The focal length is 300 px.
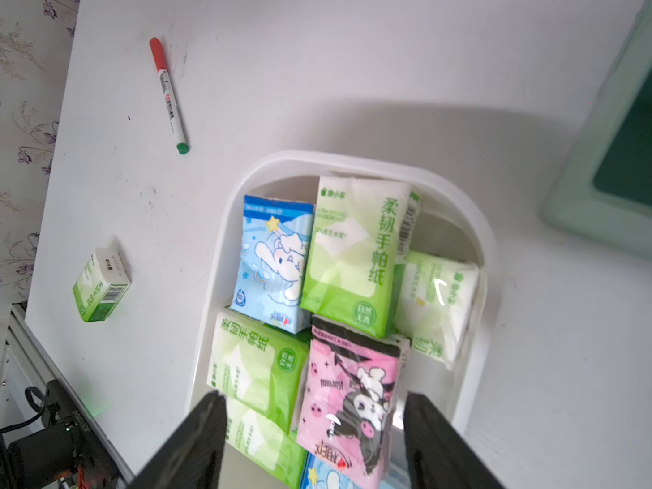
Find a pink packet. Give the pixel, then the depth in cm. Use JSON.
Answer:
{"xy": [351, 391], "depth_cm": 15.6}

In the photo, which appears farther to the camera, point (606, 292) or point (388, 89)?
point (388, 89)

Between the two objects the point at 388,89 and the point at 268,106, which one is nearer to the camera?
the point at 388,89

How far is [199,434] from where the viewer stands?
0.253 ft

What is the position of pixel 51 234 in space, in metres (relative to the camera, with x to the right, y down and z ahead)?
(-0.445, -0.015, 0.456)

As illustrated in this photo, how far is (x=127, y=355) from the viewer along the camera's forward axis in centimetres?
35.2

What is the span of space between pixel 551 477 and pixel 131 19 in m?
0.560

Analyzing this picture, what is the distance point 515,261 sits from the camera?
7.09 inches

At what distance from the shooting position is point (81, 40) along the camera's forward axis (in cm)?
42.0

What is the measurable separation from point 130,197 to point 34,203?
31.9cm

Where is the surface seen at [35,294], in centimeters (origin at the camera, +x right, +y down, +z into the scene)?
(-49.6, 8.0, 48.0)

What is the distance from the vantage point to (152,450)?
0.326 meters

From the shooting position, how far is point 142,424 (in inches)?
13.19

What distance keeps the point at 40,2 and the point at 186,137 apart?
427mm

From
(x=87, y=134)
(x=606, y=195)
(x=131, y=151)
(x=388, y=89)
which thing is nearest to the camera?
(x=606, y=195)

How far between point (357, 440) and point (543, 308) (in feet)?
0.395

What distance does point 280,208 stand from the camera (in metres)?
0.175

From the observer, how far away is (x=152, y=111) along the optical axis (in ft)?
1.098
